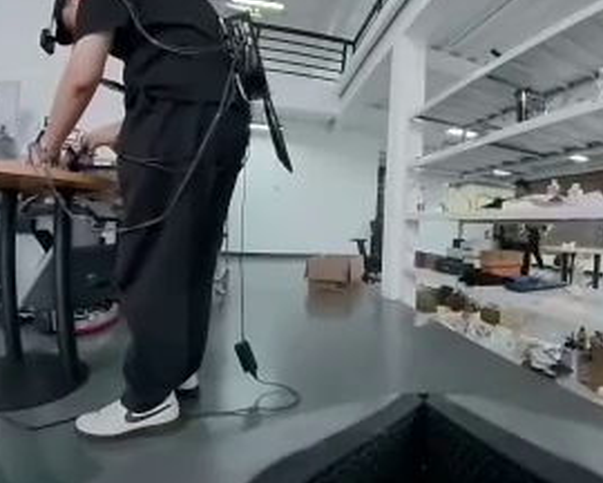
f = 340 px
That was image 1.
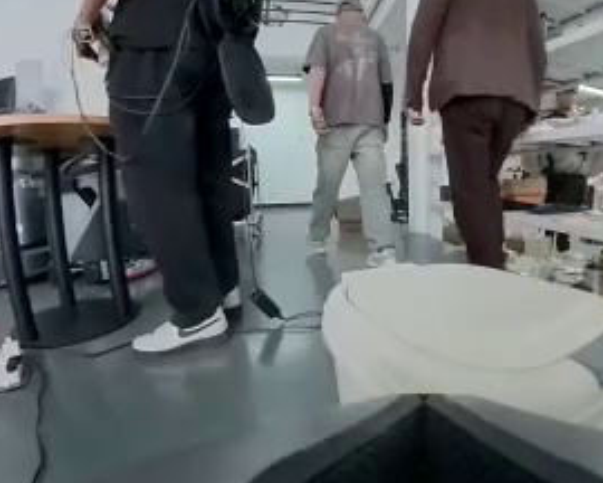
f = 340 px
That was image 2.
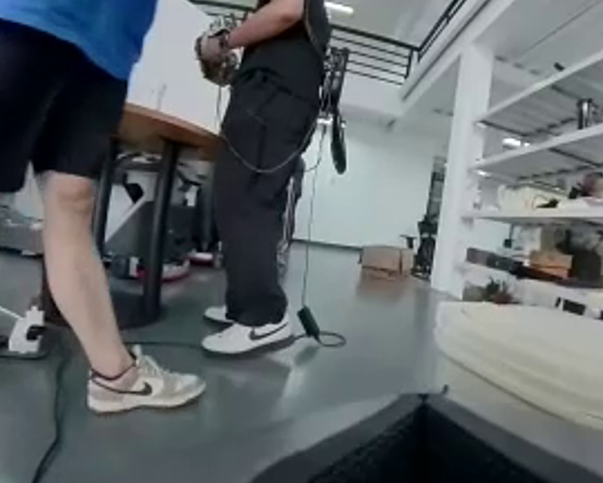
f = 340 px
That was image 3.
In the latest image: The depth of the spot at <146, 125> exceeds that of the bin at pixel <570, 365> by 1.0 meters.
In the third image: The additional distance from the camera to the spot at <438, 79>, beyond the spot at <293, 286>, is 1.0 meters.
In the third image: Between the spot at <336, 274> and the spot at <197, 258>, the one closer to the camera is the spot at <197, 258>.
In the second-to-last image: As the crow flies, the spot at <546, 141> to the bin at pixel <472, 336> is 1.6 meters.
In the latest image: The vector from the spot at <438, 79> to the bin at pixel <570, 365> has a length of 4.0 meters.
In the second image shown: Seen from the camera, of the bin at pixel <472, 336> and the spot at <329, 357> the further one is the spot at <329, 357>.
